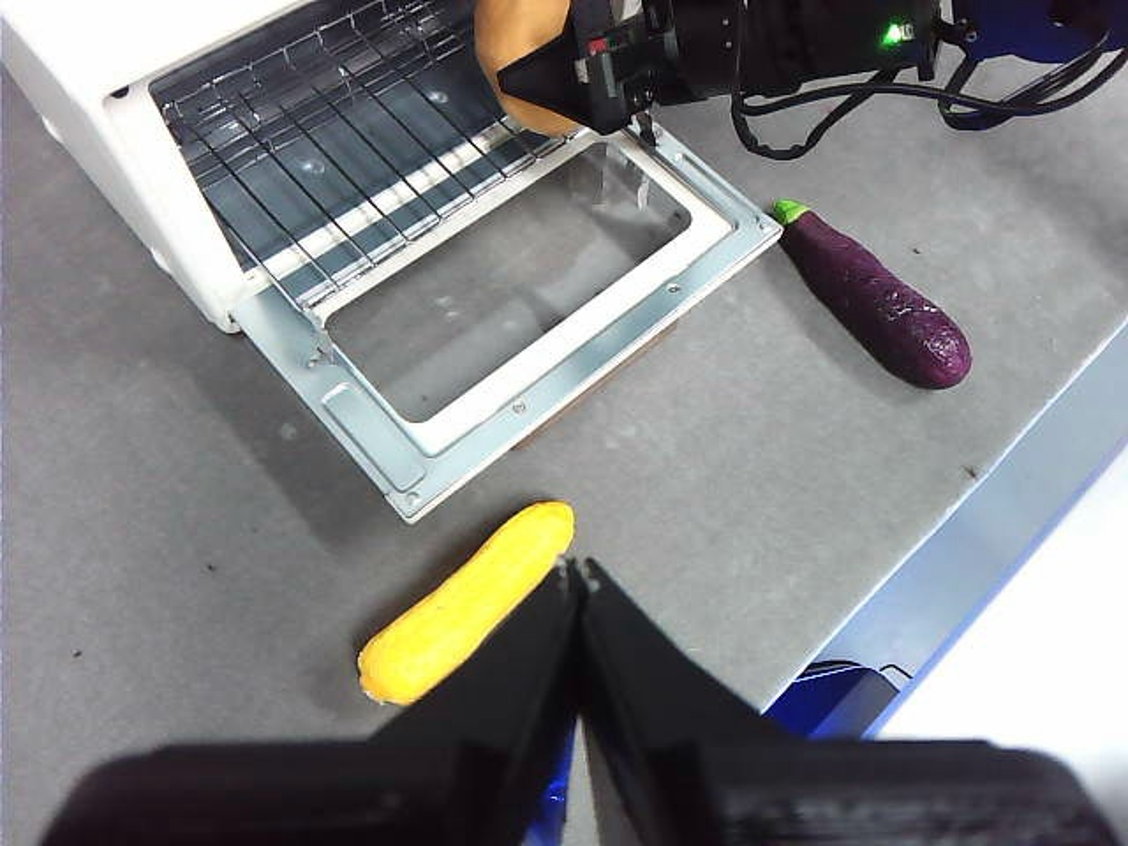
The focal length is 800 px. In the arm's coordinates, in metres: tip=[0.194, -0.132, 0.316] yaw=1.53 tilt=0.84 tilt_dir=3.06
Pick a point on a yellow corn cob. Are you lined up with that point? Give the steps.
Yellow corn cob: at (464, 601)
Going straight down, the gripper lands at: (556, 776)
Error right in the picture ≈ -0.046 m
Error up in the picture ≈ 0.074 m
Picture right, in the arm's axes = (cos(yaw), sin(yaw)) = (cos(1.53), sin(1.53)) = (0.041, 0.999)
Picture up, in the arm's axes = (-sin(yaw), cos(yaw)) = (-0.999, 0.041)
Move = error right × picture right + error up × picture up = -0.046 × (0.041, 0.999) + 0.074 × (-0.999, 0.041) = (-0.076, -0.043) m
Goal = tip + move = (0.194, -0.132) + (-0.076, -0.043) = (0.118, -0.175) m
Distance to move = √((-0.076)² + (-0.043)²) = 0.087 m
Lined up (within 0.02 m)? 0.087 ≥ 0.02, so no
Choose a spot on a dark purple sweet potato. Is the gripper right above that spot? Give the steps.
Dark purple sweet potato: at (876, 300)
Going straight down, the gripper lands at: (556, 776)
Error right in the picture ≈ 0.192 m
Error up in the picture ≈ 0.264 m
Picture right, in the arm's axes = (cos(yaw), sin(yaw)) = (cos(1.53), sin(1.53)) = (0.041, 0.999)
Picture up, in the arm's axes = (-sin(yaw), cos(yaw)) = (-0.999, 0.041)
Move = error right × picture right + error up × picture up = 0.192 × (0.041, 0.999) + 0.264 × (-0.999, 0.041) = (-0.256, 0.203) m
Goal = tip + move = (0.194, -0.132) + (-0.256, 0.203) = (-0.062, 0.071) m
Distance to move = √((-0.256)² + 0.203²) = 0.327 m
Lined up (within 0.02 m)? 0.327 ≥ 0.02, so no
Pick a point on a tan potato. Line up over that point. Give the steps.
Tan potato: at (515, 53)
Going straight down, the gripper lands at: (556, 776)
Error right in the picture ≈ -0.027 m
Error up in the picture ≈ 0.337 m
Picture right, in the arm's axes = (cos(yaw), sin(yaw)) = (cos(1.53), sin(1.53)) = (0.041, 0.999)
Picture up, in the arm's axes = (-sin(yaw), cos(yaw)) = (-0.999, 0.041)
Move = error right × picture right + error up × picture up = -0.027 × (0.041, 0.999) + 0.337 × (-0.999, 0.041) = (-0.338, -0.013) m
Goal = tip + move = (0.194, -0.132) + (-0.338, -0.013) = (-0.144, -0.145) m
Distance to move = √((-0.338)² + (-0.013)²) = 0.338 m
Lined up before moving (within 0.02 m)? 0.338 ≥ 0.02, so no
